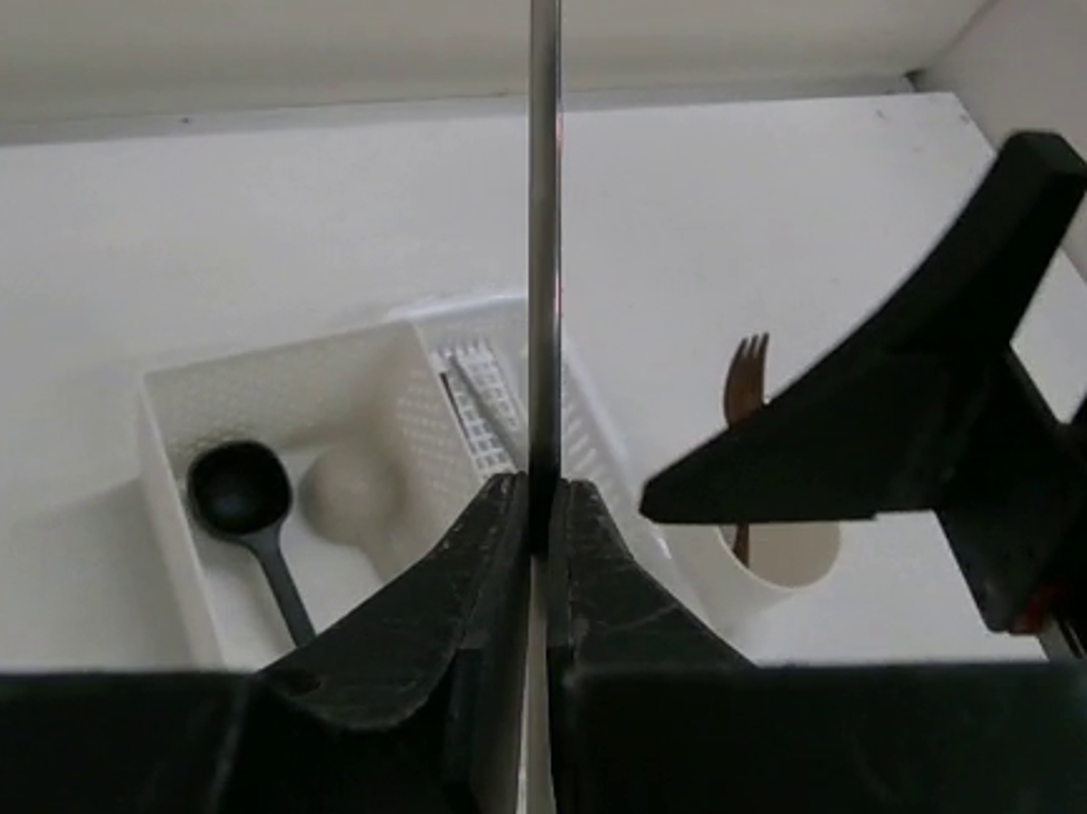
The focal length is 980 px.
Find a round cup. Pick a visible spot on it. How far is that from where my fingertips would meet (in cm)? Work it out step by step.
Where the fingertips would meet: pixel (537, 499), depth ~ 14.9 cm
Round cup: pixel (795, 554), depth ~ 49.1 cm
Forward = object depth - fingertip depth = 49.1 - 14.9 = 34.2 cm
Right of the fingertips ~ 11.6 cm
Down from the fingertips ~ 6.5 cm
Straight-line distance = sqrt(forward**2 + right**2 + down**2) = sqrt(34.2**2 + 11.6**2 + 6.5**2) = 36.7 cm
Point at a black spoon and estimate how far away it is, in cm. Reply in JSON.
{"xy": [236, 484], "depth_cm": 45.1}
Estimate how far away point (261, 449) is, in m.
0.46
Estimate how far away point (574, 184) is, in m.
0.66
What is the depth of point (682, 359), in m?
0.62
